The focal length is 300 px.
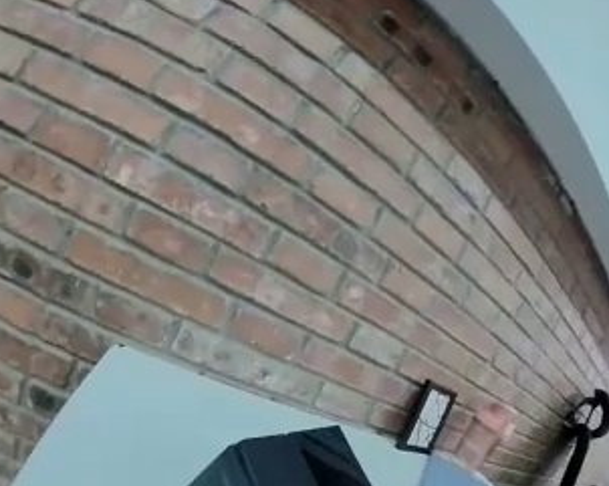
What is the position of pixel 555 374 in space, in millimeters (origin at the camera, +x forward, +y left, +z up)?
(643, -736, -341)

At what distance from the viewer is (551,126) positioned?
1.525ft

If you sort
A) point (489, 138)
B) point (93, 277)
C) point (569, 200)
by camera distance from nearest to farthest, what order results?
point (93, 277)
point (489, 138)
point (569, 200)

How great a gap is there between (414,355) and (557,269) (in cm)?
46.7

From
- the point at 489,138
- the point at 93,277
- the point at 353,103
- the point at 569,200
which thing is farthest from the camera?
the point at 569,200

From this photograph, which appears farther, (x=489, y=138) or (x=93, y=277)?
(x=489, y=138)

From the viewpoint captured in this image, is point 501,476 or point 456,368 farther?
point 501,476

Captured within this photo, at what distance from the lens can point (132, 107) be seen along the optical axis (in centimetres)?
38.5

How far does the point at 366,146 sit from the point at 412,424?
497mm

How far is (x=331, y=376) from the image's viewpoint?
18.16 inches

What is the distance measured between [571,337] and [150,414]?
3.364 ft

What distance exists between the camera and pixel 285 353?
0.44m

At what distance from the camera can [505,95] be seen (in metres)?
0.53

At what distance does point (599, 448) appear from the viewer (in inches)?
33.77

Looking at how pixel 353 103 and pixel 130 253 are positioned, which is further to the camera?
pixel 353 103

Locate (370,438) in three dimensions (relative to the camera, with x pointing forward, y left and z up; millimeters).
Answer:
(457, -112, -348)

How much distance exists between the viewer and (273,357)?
1.435ft

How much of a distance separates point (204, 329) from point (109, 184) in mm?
227

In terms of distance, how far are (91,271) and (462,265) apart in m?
0.59

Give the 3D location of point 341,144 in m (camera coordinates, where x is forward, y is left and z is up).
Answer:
(0.457, -0.051, 0.146)

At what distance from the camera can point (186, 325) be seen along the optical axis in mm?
406

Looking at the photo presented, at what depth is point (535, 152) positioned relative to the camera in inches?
22.11

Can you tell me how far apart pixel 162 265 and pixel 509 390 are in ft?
2.60
